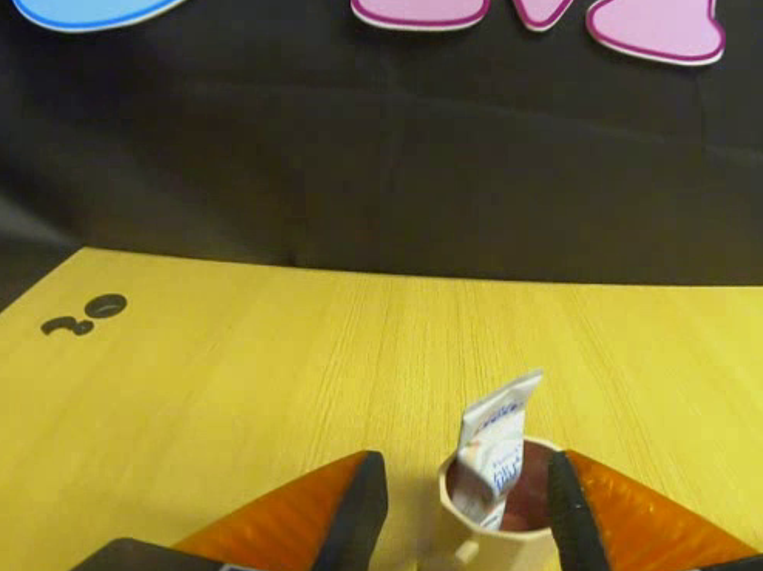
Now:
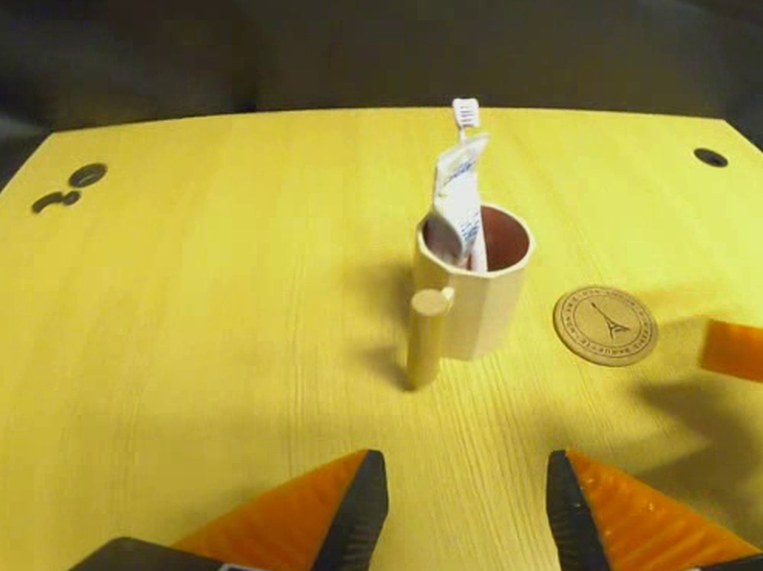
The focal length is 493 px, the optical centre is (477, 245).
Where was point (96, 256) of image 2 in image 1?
[91, 402]
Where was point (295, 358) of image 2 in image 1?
hidden
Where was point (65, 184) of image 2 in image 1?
[81, 310]
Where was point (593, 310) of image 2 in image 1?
hidden
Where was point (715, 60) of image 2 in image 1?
out of view
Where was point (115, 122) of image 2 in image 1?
[146, 251]
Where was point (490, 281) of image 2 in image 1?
[523, 540]
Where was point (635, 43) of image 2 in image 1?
[718, 204]
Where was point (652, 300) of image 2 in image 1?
[721, 527]
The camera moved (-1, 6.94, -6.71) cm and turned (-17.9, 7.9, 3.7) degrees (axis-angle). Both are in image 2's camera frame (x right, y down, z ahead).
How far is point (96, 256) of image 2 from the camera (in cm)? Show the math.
In image 1: (91, 402)
Lens distortion: too large to triangulate
Depth ≈ 36.5 cm
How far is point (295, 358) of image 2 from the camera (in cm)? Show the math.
In image 1: hidden, so can't triangulate
Depth ≈ 32.9 cm
